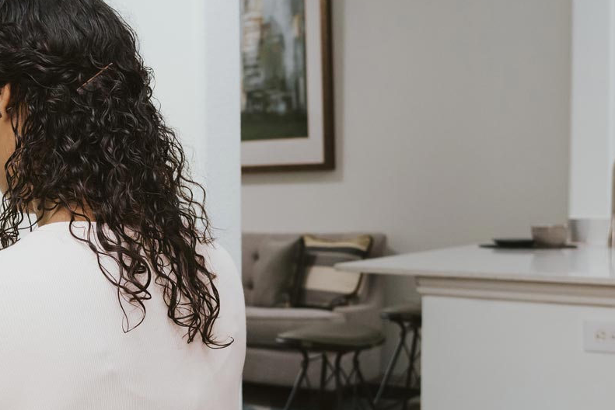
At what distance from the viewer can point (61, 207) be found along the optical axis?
1.01m

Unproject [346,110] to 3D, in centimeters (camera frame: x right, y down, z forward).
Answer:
(22, -57, 606)

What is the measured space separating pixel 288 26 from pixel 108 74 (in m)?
5.16

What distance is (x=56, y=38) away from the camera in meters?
1.01

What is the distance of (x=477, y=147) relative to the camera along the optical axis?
18.6 feet

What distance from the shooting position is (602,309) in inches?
115

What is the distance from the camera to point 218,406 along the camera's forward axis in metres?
1.08

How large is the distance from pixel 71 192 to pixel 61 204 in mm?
18

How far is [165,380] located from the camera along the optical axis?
3.23 feet

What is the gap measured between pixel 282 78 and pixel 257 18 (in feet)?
1.38

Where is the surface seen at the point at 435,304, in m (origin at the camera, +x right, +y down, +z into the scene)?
(0.39, 0.31, 3.17)

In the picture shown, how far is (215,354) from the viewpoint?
108cm

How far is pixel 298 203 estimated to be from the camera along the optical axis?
6.23 m

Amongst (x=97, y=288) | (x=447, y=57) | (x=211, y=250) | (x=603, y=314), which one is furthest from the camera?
(x=447, y=57)

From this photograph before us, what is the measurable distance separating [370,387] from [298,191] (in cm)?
138

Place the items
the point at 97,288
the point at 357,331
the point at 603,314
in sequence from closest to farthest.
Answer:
the point at 97,288, the point at 603,314, the point at 357,331

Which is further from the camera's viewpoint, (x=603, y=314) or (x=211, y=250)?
(x=603, y=314)

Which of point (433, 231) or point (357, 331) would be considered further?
point (433, 231)

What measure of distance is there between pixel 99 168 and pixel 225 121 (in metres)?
0.58

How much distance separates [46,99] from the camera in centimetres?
102

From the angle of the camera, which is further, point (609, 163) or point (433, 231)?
point (433, 231)

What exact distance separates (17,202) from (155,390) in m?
0.26

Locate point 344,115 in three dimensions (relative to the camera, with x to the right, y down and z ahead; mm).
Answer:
(206, -538, 6065)
